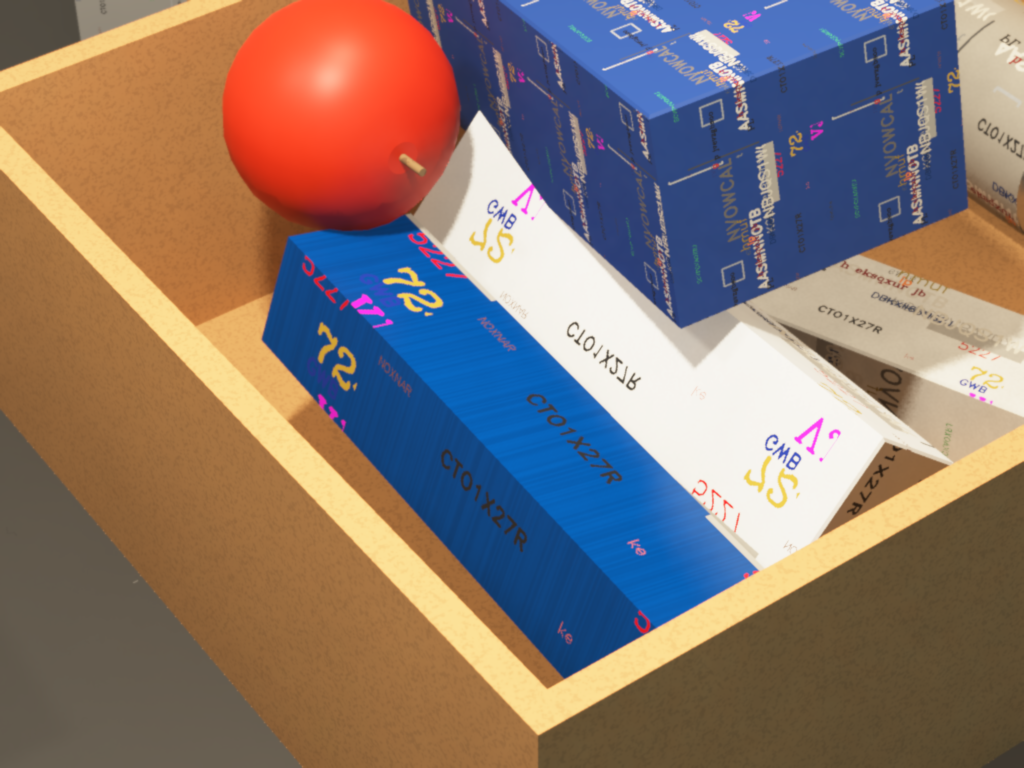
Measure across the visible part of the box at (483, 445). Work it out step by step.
Actual span ≈ 5.8 cm
Edge pixels: (416, 512), (562, 367)
Apparent span = sqrt((562 - 416)^2 + (512 - 367)^2) = 206 px
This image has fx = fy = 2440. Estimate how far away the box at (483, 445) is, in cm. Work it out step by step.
Depth = focal length * actual span / apparent span = 2440 * 5.8 / 206 = 68.7 cm
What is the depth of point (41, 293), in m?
0.702
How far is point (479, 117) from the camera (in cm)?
74.8
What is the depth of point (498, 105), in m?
0.730
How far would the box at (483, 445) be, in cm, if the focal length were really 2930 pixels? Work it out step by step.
Depth = focal length * actual span / apparent span = 2930 * 5.8 / 206 = 82.5 cm
